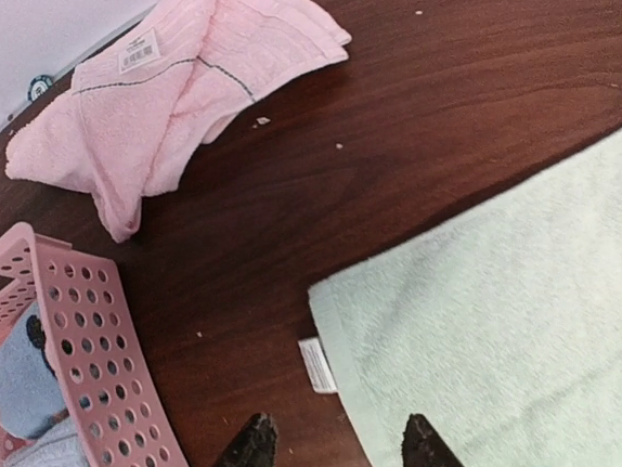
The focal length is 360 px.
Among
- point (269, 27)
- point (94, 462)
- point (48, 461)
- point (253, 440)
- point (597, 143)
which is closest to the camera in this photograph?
point (253, 440)

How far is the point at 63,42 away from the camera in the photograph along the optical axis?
0.962ft

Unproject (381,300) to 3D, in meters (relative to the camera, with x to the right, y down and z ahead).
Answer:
(0.039, 0.037, 0.196)

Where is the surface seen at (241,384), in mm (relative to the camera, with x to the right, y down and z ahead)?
(-43, 90, 204)

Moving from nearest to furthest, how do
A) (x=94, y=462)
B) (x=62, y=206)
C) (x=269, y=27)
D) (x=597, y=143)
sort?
(x=94, y=462)
(x=597, y=143)
(x=269, y=27)
(x=62, y=206)

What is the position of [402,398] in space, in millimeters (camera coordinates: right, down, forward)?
(50, 91, 183)

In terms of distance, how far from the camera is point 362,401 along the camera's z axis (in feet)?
0.615

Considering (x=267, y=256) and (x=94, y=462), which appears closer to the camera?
(x=94, y=462)

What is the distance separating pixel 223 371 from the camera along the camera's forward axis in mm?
207

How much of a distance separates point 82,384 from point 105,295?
71 millimetres

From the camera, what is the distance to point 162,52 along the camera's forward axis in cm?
22.1

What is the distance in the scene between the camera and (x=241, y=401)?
202mm

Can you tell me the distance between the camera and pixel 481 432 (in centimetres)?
17.0

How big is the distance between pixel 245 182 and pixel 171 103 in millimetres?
73

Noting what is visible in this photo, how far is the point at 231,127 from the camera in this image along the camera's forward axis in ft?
0.773

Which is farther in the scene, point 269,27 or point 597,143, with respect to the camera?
point 269,27

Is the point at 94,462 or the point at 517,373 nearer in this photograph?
the point at 94,462

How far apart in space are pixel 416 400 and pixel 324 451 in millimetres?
62

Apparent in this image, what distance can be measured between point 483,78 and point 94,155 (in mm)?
258

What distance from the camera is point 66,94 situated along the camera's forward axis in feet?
0.719

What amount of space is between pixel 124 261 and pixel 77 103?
114 mm

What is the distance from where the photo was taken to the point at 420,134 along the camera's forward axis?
208mm

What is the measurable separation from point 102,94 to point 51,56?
8.04 inches
